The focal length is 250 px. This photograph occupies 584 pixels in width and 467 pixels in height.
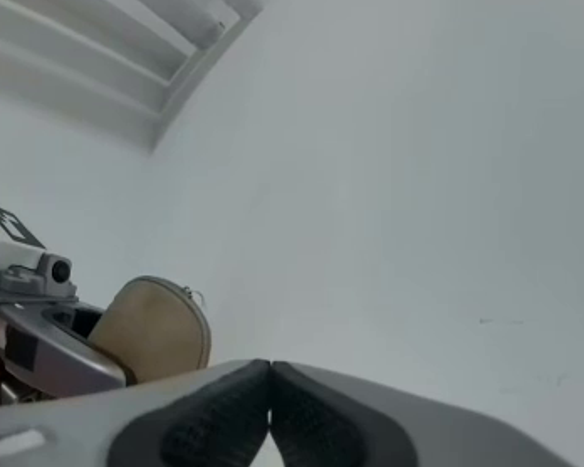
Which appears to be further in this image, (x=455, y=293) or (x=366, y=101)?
(x=366, y=101)

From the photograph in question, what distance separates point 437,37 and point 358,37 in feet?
0.615

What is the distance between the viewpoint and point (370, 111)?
0.486 m

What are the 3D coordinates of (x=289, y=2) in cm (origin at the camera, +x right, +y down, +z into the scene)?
(0.7, -77.9, 68.4)

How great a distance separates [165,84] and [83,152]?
0.517 m

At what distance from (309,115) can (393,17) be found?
325mm

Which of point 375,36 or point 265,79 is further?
point 265,79

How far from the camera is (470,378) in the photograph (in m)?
0.320

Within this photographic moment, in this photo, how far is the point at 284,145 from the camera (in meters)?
0.586

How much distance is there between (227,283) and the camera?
59.6cm

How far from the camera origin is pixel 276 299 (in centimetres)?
52.0

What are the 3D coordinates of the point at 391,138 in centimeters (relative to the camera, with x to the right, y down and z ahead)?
(19.2, -18.0, 45.7)

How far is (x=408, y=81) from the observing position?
0.452m

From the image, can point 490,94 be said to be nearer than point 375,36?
Yes

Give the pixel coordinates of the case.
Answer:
(155, 326)

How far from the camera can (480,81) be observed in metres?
0.381

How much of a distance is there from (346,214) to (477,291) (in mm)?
260

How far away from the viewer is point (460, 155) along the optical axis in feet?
1.281
